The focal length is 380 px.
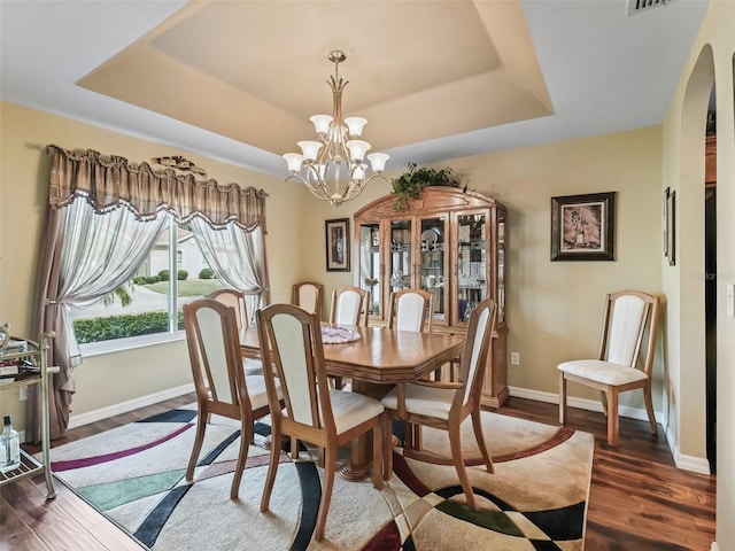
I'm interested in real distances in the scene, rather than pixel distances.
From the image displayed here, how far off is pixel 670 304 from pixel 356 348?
2.34 metres

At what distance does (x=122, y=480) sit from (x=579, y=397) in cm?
356

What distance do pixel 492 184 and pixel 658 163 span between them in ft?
4.37

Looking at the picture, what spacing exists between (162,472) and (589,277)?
3.59 m

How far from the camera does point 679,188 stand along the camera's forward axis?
239 centimetres

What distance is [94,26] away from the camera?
187 centimetres

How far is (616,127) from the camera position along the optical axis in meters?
3.12

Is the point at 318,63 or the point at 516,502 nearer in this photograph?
the point at 516,502

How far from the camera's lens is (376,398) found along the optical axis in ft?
7.70

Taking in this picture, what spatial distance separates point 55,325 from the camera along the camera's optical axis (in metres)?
2.81

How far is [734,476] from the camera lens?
132 cm

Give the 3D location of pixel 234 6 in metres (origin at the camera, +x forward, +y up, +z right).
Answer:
(2.12, 1.51, -0.74)

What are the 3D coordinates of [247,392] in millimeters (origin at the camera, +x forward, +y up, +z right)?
(2121, -654, -673)

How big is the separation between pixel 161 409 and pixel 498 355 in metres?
3.07

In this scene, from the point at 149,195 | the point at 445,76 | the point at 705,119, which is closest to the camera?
the point at 705,119

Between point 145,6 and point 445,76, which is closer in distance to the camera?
point 145,6

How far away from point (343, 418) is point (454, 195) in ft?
8.03

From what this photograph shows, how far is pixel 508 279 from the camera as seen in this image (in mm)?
3717

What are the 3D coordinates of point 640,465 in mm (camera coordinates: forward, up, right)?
(2389, -1201, 1723)

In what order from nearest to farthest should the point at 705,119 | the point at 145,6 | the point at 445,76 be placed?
the point at 145,6, the point at 705,119, the point at 445,76

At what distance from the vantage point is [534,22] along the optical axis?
1.82 meters

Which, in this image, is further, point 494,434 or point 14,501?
point 494,434

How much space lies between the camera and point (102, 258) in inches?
124
